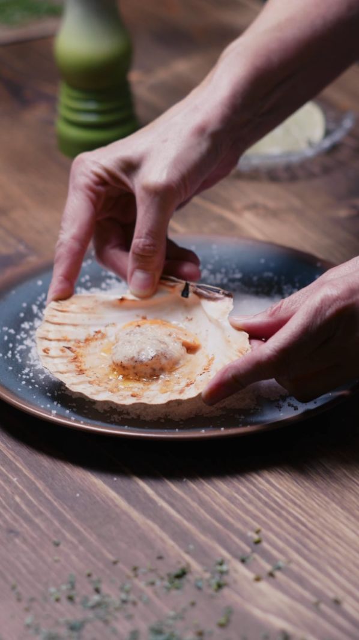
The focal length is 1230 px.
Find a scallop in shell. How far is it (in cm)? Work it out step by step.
Pixel: (142, 347)
Edges: (38, 349), (248, 345)
Size in the image = √((248 - 38)² + (349 - 345)²) = 210 px
Real size ≈ 12.0 cm
Depth = focal length × real size / size in the image = 1230 × 12.0 / 210 = 70.3 cm
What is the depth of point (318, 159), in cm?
99.9
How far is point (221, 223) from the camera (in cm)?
92.0
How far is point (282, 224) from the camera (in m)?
0.913
